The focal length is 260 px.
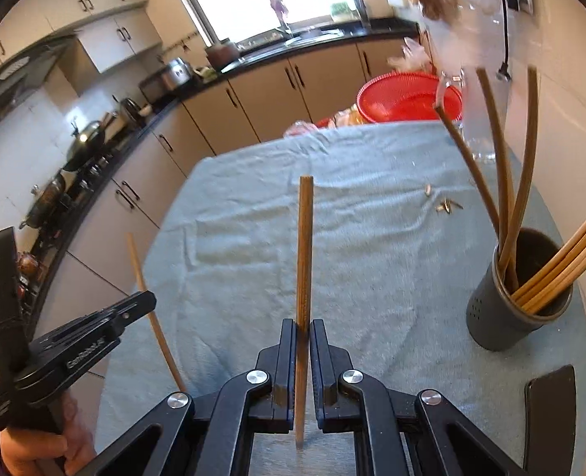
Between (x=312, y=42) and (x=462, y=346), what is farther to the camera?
(x=312, y=42)

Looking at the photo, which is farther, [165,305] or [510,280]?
[165,305]

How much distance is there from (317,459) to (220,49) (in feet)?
6.560

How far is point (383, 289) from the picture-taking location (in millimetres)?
263

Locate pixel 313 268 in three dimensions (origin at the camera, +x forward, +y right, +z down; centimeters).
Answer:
(31.0, 2.5, 3.7)

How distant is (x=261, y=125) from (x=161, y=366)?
1.500 metres

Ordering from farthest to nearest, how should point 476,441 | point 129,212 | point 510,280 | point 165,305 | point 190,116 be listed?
1. point 190,116
2. point 129,212
3. point 165,305
4. point 510,280
5. point 476,441

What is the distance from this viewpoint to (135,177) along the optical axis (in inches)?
41.46

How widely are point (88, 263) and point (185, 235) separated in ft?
2.364

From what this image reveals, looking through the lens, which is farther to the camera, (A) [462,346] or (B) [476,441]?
(A) [462,346]

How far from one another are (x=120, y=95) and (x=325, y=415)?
87.72 inches

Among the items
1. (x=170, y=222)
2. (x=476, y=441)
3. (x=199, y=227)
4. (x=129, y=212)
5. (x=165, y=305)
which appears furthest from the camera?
(x=129, y=212)

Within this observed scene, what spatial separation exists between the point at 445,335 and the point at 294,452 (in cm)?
19.2

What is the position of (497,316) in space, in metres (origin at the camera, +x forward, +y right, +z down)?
(0.145, 0.161, 0.058)

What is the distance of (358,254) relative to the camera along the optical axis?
0.987ft

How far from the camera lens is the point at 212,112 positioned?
1.437m

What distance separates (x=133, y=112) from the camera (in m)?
1.388

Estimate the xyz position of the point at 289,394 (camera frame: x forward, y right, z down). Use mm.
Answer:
(68, -1, 48)

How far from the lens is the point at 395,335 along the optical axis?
22.8 cm

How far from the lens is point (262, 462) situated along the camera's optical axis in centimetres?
18.0

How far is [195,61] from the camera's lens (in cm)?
154.9

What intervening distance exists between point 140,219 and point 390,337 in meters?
1.207

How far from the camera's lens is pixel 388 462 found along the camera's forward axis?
38mm
